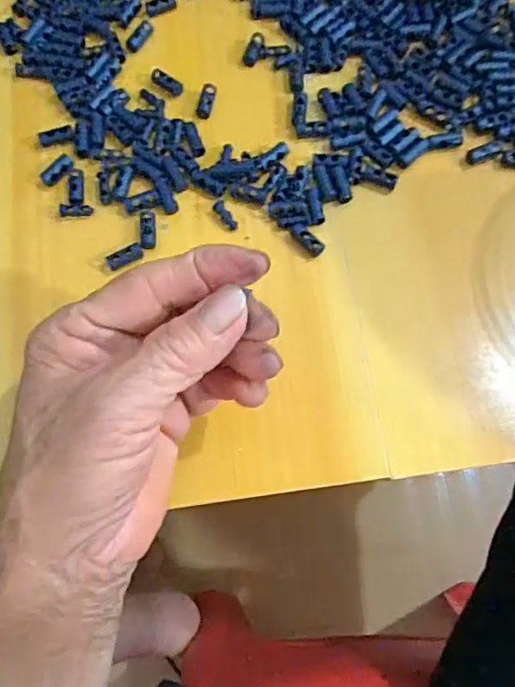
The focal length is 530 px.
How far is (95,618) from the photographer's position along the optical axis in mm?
184

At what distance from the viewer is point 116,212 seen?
0.275 meters

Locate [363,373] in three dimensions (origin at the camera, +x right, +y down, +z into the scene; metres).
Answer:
(0.050, 0.014, 0.250)

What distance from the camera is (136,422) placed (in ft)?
0.547

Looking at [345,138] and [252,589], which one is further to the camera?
[252,589]

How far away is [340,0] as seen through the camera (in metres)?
0.309

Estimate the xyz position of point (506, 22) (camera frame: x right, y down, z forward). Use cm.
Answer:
(14.2, -18.3, 30.4)

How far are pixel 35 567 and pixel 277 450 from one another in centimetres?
11.2

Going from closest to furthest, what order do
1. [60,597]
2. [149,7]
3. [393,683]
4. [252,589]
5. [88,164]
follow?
[60,597]
[88,164]
[149,7]
[393,683]
[252,589]

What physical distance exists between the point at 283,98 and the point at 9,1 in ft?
0.577

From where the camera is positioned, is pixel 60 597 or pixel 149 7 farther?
pixel 149 7

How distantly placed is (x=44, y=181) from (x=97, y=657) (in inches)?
8.81

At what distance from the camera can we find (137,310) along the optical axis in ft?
0.622

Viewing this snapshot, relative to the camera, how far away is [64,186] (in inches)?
11.03

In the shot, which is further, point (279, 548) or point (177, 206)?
point (279, 548)

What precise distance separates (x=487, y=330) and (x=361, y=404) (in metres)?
0.073

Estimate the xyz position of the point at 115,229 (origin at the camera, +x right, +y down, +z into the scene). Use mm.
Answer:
(-73, -58, 273)

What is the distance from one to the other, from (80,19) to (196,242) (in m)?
0.157

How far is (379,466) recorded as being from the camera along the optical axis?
23.9 cm

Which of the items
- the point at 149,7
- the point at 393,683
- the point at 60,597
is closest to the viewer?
the point at 60,597

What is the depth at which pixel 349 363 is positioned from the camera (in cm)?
25.2

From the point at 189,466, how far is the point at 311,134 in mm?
184

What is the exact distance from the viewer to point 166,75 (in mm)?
297
